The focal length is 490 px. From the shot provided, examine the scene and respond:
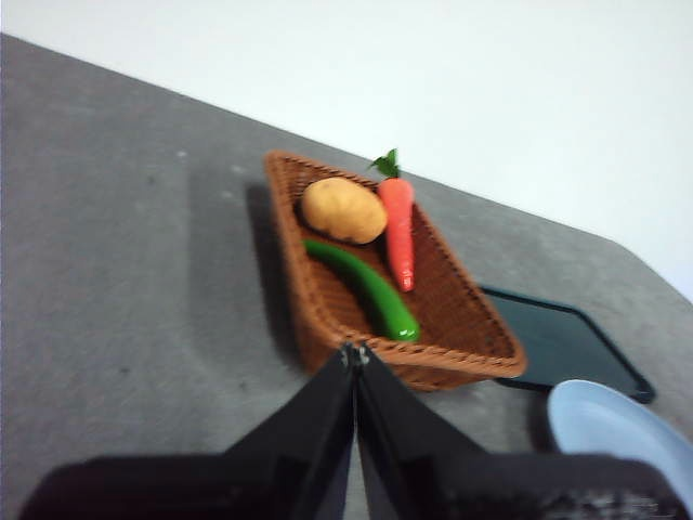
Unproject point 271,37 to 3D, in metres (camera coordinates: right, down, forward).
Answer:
(-0.117, -0.314, 0.694)

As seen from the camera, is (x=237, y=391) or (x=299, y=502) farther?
(x=237, y=391)

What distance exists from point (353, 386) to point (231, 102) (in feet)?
2.28

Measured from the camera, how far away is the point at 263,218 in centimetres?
51.6

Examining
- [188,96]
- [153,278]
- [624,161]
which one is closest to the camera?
[153,278]

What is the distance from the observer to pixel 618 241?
1.18m

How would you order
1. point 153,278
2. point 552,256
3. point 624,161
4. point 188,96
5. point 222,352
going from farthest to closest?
1. point 624,161
2. point 552,256
3. point 188,96
4. point 153,278
5. point 222,352

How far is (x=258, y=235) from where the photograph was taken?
0.48 metres

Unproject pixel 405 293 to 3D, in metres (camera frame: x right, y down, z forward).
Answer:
(0.051, 0.033, 0.496)

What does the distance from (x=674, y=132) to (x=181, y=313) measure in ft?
3.38

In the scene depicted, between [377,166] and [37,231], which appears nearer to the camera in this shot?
[37,231]

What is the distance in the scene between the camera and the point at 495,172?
37.55 inches

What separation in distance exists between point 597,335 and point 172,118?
0.62 metres

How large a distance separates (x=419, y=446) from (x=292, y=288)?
0.28 m

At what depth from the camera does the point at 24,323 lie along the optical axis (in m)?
0.29

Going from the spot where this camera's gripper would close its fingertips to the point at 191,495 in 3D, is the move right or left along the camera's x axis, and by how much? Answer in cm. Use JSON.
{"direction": "left", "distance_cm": 1.8}

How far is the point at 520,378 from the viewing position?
48.6 centimetres

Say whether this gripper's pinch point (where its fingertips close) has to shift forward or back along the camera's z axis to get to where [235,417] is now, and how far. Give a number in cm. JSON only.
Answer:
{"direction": "forward", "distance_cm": 17.9}

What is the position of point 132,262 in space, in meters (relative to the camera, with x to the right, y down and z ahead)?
(-0.168, 0.001, 0.373)

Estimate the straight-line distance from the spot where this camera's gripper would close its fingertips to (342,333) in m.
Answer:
0.19

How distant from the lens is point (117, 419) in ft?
0.88

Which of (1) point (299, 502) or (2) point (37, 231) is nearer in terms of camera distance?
(1) point (299, 502)

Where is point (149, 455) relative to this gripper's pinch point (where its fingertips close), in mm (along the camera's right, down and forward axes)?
(-109, 73, 137)

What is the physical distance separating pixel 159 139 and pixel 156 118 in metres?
0.06

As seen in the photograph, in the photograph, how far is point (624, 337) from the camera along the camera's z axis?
0.70 meters

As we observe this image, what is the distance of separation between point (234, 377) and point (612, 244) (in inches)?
41.83

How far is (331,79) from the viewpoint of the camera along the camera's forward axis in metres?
0.76
